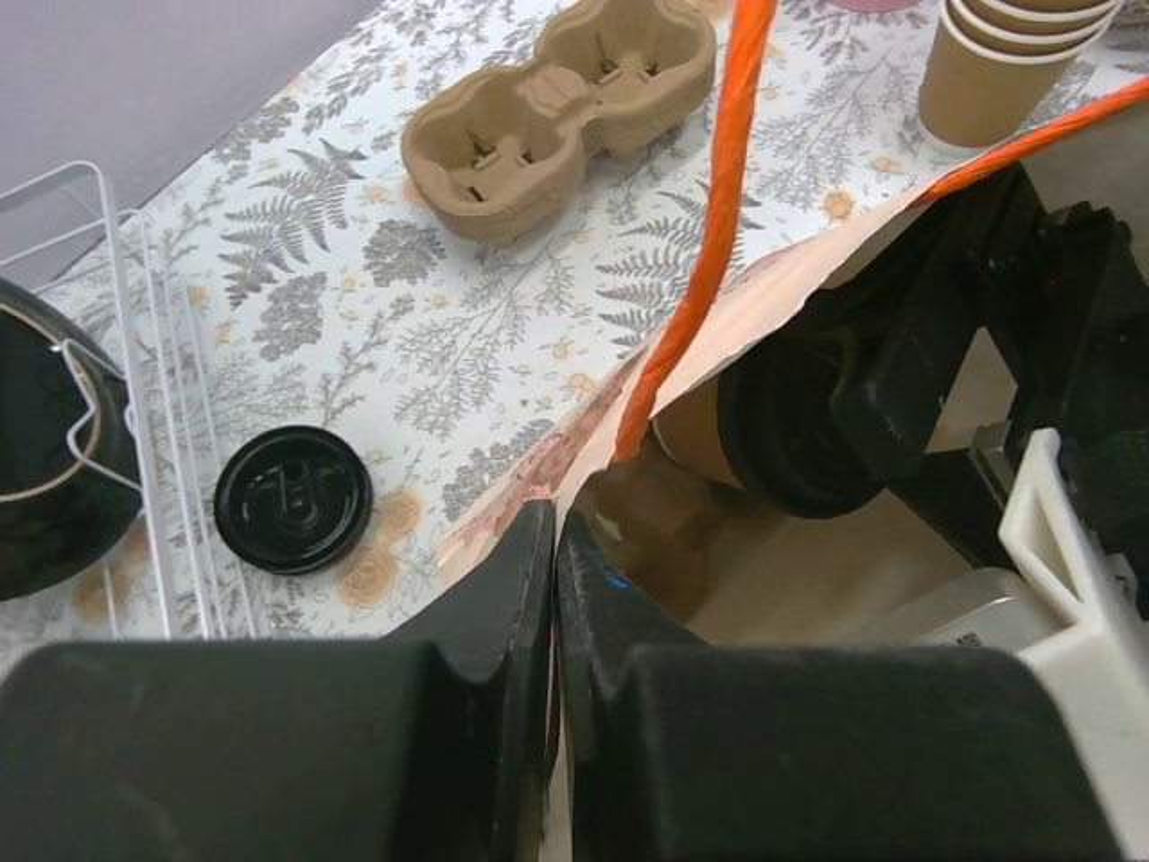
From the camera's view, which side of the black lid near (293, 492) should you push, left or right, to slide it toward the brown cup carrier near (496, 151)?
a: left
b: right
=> a
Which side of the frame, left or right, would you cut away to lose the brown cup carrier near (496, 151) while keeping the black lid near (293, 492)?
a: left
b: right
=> b
